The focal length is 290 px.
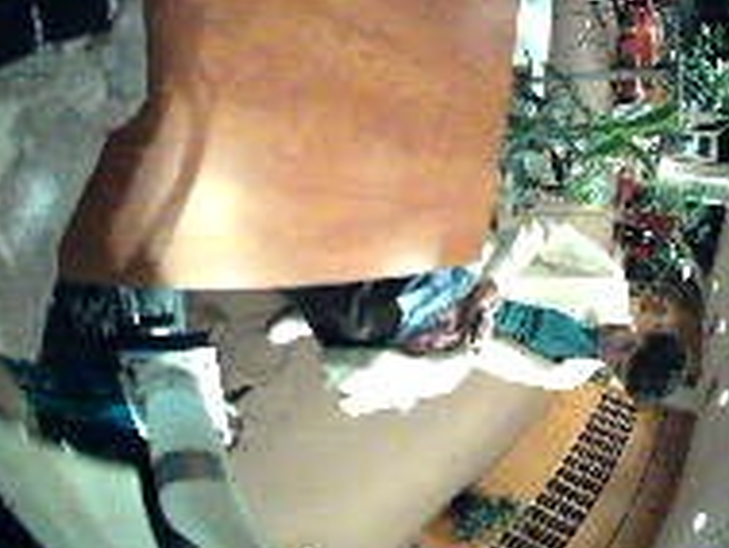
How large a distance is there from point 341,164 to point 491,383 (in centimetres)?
310.7

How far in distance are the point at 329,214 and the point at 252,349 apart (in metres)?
1.057

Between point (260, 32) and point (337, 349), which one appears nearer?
point (260, 32)

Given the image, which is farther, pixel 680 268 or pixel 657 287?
pixel 657 287

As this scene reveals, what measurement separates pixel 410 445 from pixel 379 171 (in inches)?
100.68

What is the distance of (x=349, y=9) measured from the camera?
24.9 cm

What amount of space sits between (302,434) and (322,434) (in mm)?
135

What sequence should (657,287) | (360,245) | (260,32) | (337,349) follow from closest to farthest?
(260,32), (360,245), (337,349), (657,287)

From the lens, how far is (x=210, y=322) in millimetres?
1088

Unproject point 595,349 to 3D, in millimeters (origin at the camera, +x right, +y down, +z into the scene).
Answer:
(695, 291, 753)

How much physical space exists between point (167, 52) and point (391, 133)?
0.914ft

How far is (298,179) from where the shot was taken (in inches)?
12.40

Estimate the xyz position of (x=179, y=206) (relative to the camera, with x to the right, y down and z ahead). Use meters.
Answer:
(-0.185, -0.054, 0.263)

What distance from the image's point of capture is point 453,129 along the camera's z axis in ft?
1.317

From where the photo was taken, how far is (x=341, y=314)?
0.697 m

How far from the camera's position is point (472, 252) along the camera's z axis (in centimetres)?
54.0

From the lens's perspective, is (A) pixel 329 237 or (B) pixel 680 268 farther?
(B) pixel 680 268

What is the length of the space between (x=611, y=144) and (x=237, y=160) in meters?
0.587

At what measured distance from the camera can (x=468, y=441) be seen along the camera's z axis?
3.092 metres

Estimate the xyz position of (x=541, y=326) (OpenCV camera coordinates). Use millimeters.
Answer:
(554, 200, 850)

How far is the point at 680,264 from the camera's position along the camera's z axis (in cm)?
402.3

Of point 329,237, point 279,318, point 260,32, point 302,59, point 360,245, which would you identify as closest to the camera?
point 260,32

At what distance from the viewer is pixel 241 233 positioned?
0.307 metres
